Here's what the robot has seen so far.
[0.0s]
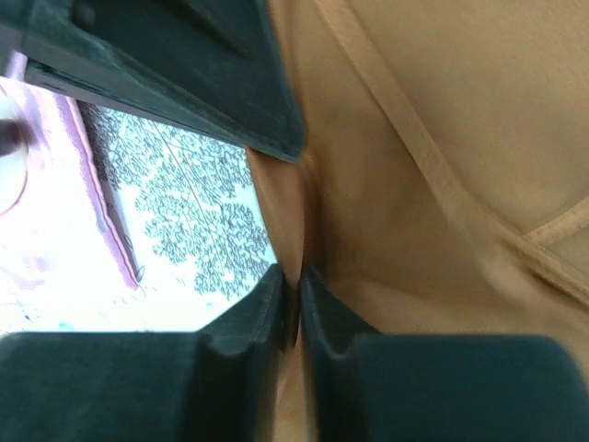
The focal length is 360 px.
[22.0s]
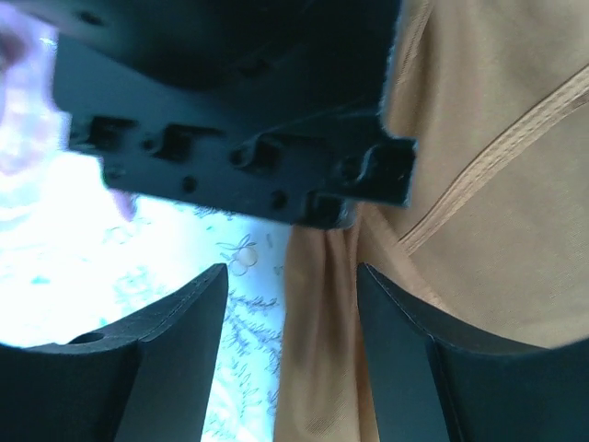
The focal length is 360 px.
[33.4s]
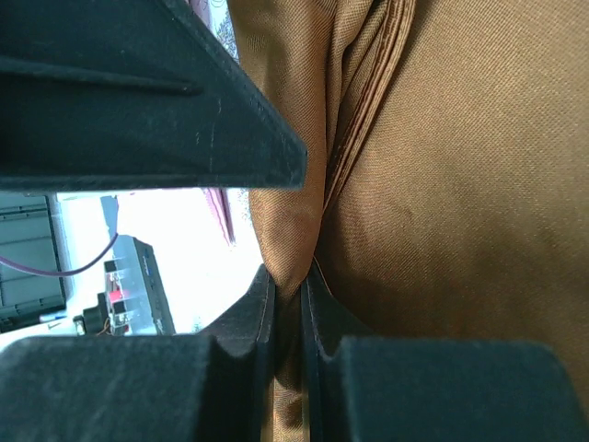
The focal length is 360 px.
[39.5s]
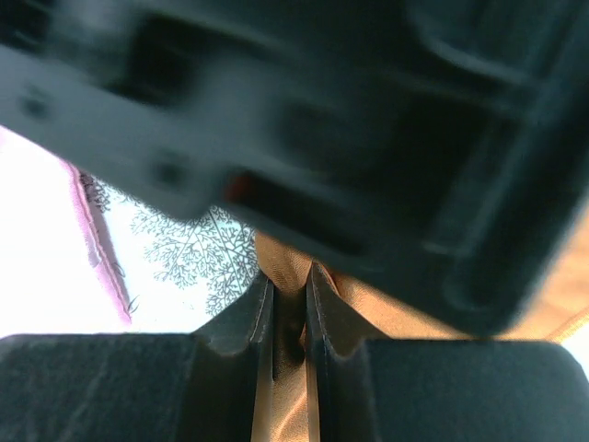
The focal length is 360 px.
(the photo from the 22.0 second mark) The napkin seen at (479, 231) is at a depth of one hundred sixty-eight millimetres.
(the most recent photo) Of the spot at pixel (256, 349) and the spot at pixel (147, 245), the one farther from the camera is the spot at pixel (147, 245).
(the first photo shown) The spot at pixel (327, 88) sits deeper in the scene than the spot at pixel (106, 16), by fifty-four millimetres.
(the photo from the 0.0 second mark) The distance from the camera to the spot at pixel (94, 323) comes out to two hundred two millimetres.
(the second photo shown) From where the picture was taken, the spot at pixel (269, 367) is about one hundred ninety-four millimetres away.
